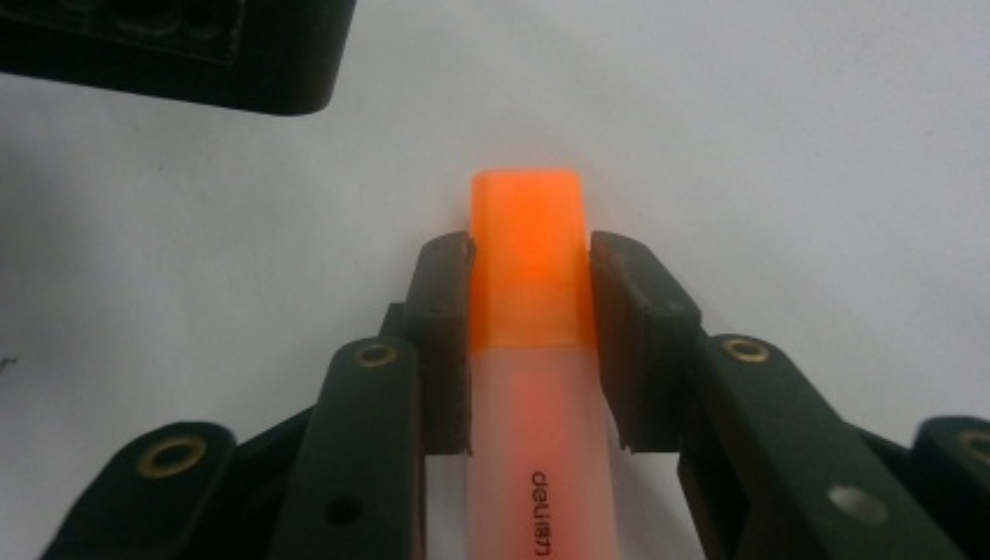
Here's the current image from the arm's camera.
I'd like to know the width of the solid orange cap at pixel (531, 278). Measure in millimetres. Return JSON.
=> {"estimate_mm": 20}
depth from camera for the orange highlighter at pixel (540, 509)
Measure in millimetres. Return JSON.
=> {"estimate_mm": 72}
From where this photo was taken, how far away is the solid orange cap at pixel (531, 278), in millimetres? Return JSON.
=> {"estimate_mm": 87}
